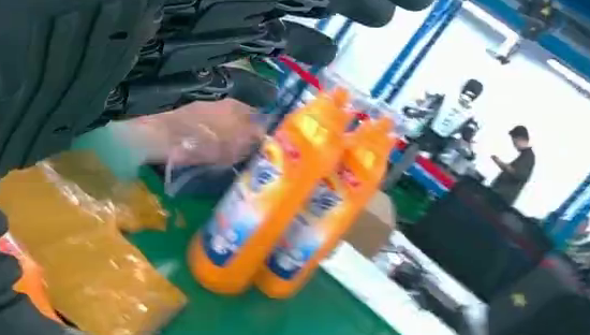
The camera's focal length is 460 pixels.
For the surface at (x=80, y=148) versus the surface at (x=268, y=158), closer to the camera is the surface at (x=268, y=158).
The distance from the camera to the surface at (x=372, y=125) is 57.0 centimetres.
From the lens, the surface at (x=257, y=238) is about 54.1 centimetres away.
From where the picture was taken, the surface at (x=374, y=127) is about 56.9 centimetres away.
The surface at (x=306, y=245) has a depth from the camera of 59.1 centimetres.
The vector from the surface at (x=257, y=238) to the surface at (x=306, y=245) has a length of 7.8 centimetres.
